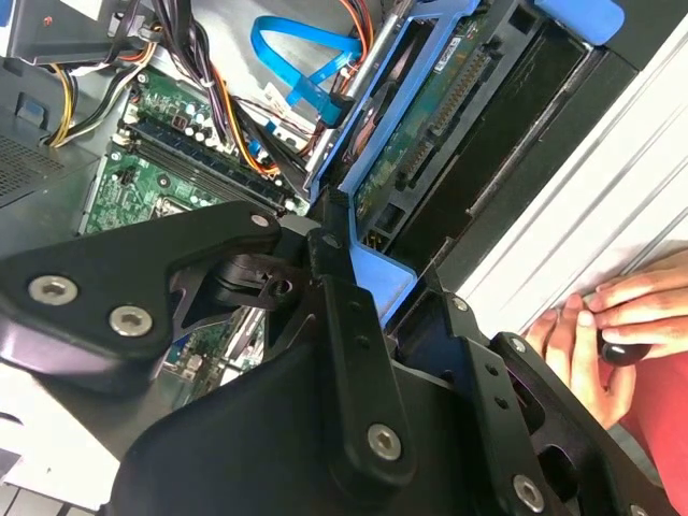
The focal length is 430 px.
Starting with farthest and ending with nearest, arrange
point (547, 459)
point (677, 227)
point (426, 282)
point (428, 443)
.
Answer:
point (677, 227) > point (426, 282) > point (547, 459) > point (428, 443)

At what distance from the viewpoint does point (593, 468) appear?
9.0 centimetres

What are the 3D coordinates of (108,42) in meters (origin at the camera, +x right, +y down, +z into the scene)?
(-0.149, -0.135, 0.267)

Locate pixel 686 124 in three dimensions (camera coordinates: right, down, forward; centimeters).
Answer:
(29.5, -11.2, 36.1)

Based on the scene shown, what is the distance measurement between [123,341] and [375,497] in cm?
4.4

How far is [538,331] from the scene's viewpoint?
1.443 feet

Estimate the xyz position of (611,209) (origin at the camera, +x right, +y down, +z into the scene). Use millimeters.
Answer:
(253, -43, 398)

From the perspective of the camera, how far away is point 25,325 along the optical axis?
0.060m

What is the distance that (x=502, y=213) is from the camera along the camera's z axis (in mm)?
214

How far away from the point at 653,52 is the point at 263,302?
0.195 metres

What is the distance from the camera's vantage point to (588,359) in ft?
1.366

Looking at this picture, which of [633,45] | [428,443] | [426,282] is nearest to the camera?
[428,443]

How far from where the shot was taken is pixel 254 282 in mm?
110

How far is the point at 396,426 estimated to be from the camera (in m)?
0.069

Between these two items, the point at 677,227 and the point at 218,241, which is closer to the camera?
the point at 218,241

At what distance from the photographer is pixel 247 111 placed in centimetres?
30.9

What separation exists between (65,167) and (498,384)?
372 mm

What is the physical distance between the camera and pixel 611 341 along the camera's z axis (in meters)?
0.402

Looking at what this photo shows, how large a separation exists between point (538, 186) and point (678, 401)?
56.4 cm

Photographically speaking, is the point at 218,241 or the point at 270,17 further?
the point at 270,17

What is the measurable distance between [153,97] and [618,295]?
17.80 inches

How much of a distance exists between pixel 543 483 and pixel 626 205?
0.408 metres

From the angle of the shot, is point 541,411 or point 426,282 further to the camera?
point 426,282
